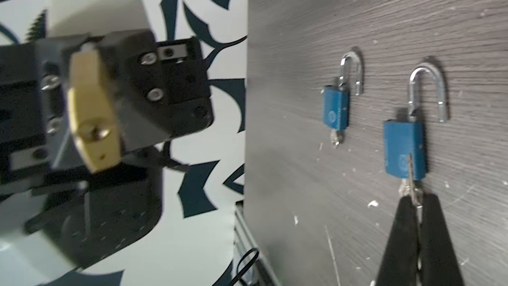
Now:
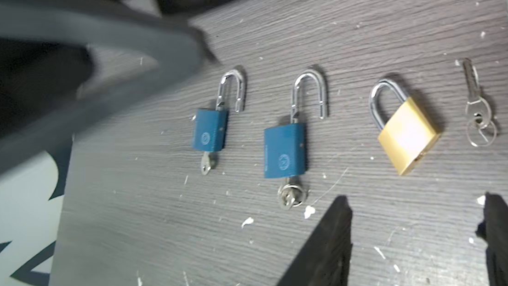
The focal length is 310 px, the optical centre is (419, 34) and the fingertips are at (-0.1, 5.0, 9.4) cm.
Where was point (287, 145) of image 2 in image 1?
[406, 145]
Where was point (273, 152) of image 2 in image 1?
[392, 149]
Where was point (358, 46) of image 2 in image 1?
[483, 40]
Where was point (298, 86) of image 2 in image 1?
[413, 81]
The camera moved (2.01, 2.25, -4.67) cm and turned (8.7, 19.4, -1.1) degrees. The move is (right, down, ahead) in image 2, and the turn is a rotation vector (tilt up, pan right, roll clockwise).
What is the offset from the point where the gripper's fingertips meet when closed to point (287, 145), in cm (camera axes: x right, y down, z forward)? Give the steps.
Match in image 1: (406, 145)
Lens distortion: small
Corrected for the turn = (406, 145) rotated by (-8.7, -19.4, 1.1) degrees = (286, 212)
Parallax in y = 212 - 145 = 67 px
Pixels from centre = 212 - 34 = 178 px
Depth = (focal length · move down - pixels from centre · move ahead) / parallax = (310 · 2.25 - 178 · (-4.67)) / 67 = (697.5 - (-831.26)) / 67 = 1528.76 / 67 = 22.8 cm
Right of the camera ≈ -9.7 cm
Down from the camera ≈ 7.6 cm
From the fingertips = (right, down, depth) - fingertips = (-9.7, 7.6, 22.8) - (-0.1, 5.0, 9.4) = (-9.6, 2.6, 13.4) cm
Between the fingers? no
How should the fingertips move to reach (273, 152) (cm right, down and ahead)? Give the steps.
Match in image 1: (392, 149)
Lens distortion: small
Corrected for the turn = (392, 149) rotated by (-8.7, -19.4, 1.1) degrees = (268, 220)
Parallax in y = 220 - 152 = 68 px
Pixels from centre = 220 - 34 = 186 px
Depth = (focal length · move down - pixels from centre · move ahead) / parallax = (310 · 2.25 - 186 · (-4.67)) / 68 = (697.5 - (-868.62)) / 68 = 1566.12 / 68 = 23.0 cm
Right of the camera ≈ -10.8 cm
Down from the camera ≈ 8.2 cm
From the fingertips = (right, down, depth) - fingertips = (-10.8, 8.2, 23.0) - (-0.1, 5.0, 9.4) = (-10.7, 3.2, 13.6) cm
Between the fingers? no
